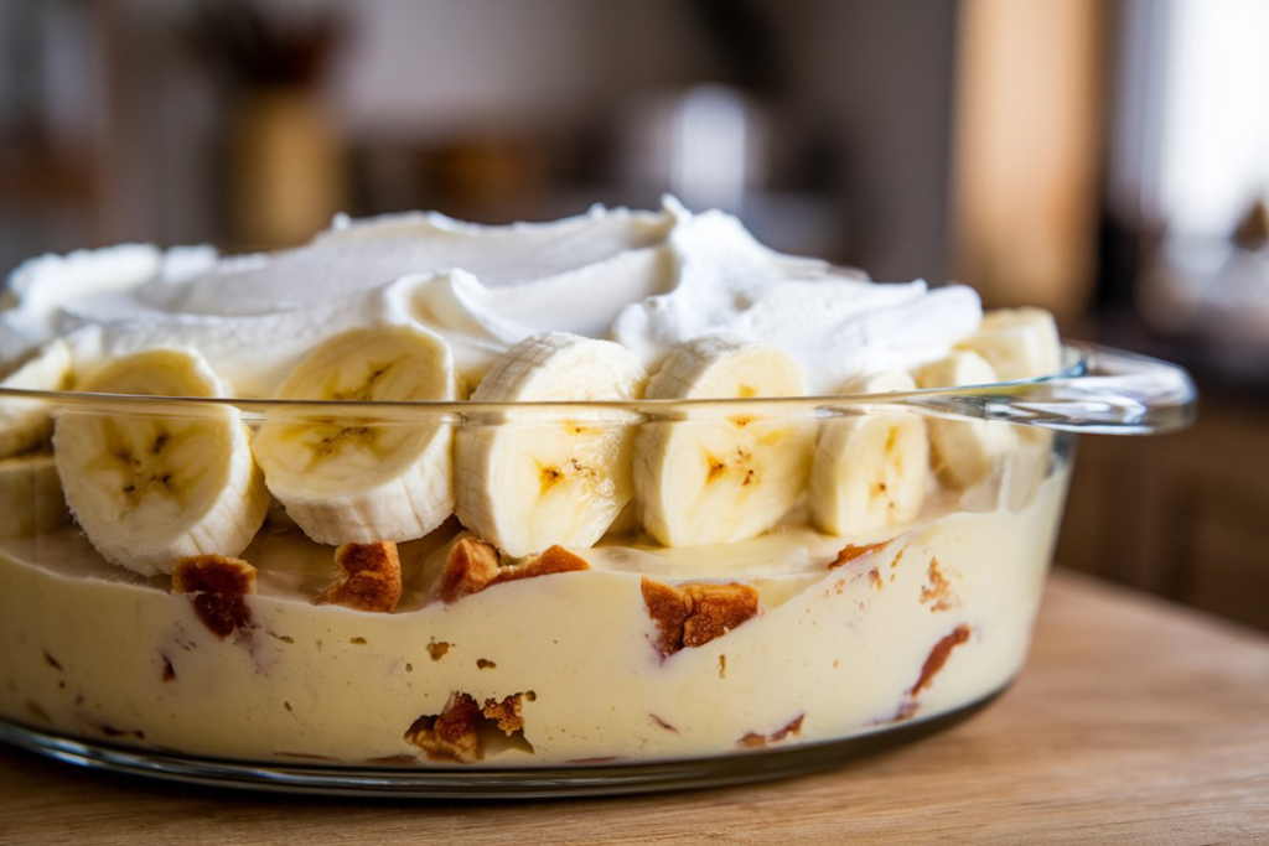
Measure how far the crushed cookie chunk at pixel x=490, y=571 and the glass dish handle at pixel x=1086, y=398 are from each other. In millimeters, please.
112

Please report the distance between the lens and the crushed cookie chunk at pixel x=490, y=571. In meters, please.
0.34

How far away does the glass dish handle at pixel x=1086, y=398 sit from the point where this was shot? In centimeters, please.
37

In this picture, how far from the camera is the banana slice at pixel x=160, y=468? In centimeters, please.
35

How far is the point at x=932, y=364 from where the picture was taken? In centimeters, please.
39

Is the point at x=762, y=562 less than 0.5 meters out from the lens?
yes

